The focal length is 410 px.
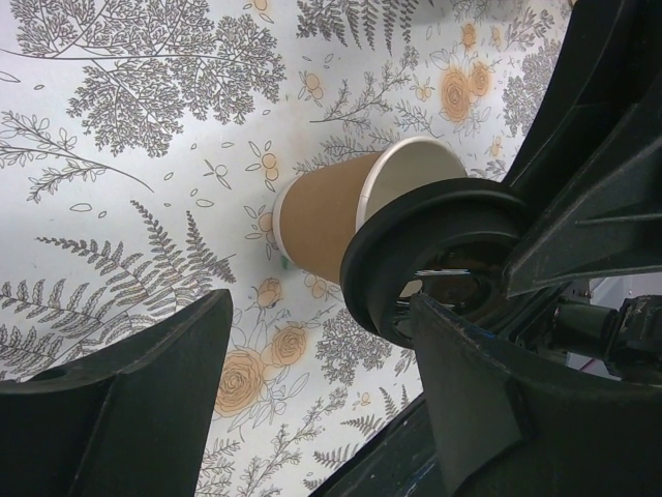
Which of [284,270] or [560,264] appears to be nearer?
[560,264]

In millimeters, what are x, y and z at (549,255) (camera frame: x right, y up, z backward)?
(84, -1, -149)

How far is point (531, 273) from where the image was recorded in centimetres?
14.9

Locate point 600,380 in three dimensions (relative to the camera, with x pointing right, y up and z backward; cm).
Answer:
(4.9, -2.2, -7.0)

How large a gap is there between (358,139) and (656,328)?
1.192 feet

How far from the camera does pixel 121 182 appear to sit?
0.197 meters

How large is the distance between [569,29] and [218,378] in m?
0.198

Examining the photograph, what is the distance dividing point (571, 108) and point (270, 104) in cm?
15.7

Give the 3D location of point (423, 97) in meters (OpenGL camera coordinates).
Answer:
(0.081, 0.124, -0.324)

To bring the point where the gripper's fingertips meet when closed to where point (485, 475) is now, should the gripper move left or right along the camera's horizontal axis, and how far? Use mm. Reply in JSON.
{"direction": "right", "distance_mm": 34}

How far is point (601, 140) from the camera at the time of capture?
0.173 meters

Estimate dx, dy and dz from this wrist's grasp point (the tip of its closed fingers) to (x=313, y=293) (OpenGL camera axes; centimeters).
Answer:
(-0.5, -1.0, -12.6)

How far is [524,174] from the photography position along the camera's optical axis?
16.3 cm

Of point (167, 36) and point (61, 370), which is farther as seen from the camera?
point (167, 36)

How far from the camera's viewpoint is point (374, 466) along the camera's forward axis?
1.096 ft

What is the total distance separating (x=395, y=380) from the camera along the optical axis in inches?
13.22

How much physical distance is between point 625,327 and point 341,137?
376 mm

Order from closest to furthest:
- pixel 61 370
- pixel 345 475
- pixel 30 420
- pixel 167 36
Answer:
pixel 30 420, pixel 61 370, pixel 167 36, pixel 345 475

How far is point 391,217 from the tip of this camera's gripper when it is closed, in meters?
0.041

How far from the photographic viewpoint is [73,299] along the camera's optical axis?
18.9 cm

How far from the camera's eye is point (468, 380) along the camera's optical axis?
90 mm

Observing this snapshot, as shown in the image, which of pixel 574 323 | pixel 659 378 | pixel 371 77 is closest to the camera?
pixel 371 77

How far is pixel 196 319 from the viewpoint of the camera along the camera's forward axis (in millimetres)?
112

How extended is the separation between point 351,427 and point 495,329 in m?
0.203

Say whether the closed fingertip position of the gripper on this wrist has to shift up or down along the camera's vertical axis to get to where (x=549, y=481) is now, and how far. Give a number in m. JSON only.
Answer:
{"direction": "down", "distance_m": 0.018}

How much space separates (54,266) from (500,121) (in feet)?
1.271

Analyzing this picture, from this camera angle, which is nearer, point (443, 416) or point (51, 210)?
point (443, 416)
